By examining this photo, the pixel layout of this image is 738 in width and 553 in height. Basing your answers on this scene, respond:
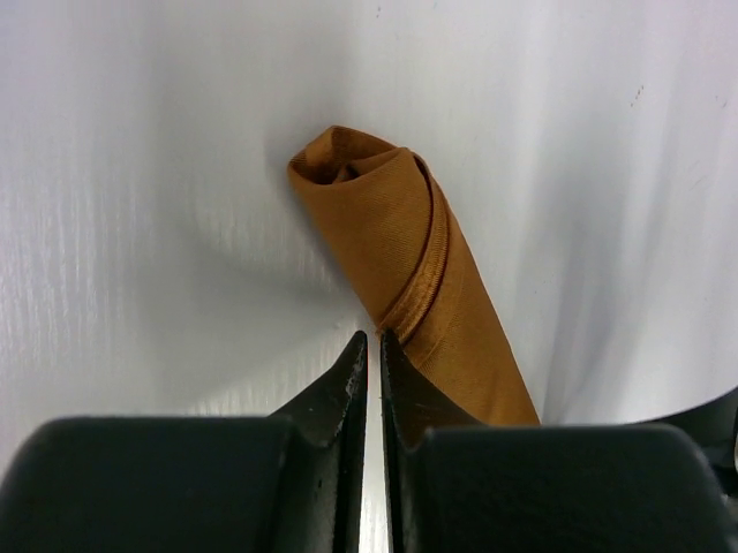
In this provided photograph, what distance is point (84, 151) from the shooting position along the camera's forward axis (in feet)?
0.35

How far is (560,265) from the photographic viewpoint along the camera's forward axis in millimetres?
224

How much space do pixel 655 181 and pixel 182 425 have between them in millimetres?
290

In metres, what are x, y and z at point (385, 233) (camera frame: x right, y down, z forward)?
(0.003, -0.013, 0.128)

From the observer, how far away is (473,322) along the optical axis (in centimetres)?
15.4

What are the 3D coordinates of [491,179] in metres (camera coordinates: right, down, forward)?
(0.047, -0.040, 0.183)

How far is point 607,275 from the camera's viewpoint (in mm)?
251

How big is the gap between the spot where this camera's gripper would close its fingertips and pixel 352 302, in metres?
0.01

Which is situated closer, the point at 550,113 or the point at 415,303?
the point at 415,303

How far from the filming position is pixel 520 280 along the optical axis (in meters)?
0.21

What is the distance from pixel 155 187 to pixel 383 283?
6.6 centimetres

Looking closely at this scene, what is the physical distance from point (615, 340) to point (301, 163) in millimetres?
231

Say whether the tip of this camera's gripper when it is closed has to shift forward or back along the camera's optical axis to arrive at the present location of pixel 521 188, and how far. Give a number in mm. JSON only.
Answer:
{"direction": "forward", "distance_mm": 45}

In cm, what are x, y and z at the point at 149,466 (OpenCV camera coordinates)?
(-1.7, 1.4, 3.3)

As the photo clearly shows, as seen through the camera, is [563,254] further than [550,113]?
Yes

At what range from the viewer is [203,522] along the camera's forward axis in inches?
1.23

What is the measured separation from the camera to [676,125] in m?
0.26

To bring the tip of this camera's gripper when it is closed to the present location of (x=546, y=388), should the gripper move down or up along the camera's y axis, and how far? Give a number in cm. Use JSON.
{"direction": "down", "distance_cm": 4.1}

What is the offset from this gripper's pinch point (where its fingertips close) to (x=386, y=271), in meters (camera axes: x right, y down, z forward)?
(0.005, -0.021, -0.020)

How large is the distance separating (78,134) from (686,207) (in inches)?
12.78

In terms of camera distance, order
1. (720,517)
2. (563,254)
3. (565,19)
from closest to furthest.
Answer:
(720,517)
(565,19)
(563,254)

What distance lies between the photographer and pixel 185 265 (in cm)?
12.5

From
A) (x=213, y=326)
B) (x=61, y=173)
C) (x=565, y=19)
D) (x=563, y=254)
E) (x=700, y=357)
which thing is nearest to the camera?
(x=61, y=173)

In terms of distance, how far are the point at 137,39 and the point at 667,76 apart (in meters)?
0.26

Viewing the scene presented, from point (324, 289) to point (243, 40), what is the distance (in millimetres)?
77

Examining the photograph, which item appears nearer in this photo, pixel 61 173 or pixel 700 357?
pixel 61 173

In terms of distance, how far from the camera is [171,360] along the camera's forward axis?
0.422ft
